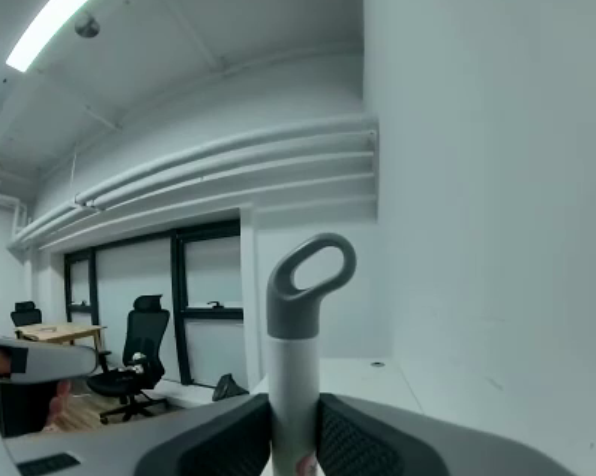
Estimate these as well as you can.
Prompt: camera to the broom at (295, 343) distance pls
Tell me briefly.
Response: 0.3 ft, roughly.

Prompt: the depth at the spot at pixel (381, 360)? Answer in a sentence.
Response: The spot at pixel (381, 360) sits about 3.2 ft away.

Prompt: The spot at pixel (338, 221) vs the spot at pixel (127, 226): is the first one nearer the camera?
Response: yes

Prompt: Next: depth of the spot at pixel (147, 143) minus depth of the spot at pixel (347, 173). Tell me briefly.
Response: Roughly 1.3 ft farther from the camera.

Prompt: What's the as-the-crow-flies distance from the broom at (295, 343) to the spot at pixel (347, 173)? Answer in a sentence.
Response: It's about 5.9 ft.

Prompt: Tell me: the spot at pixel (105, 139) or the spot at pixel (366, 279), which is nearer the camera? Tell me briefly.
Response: Should be the spot at pixel (366, 279).

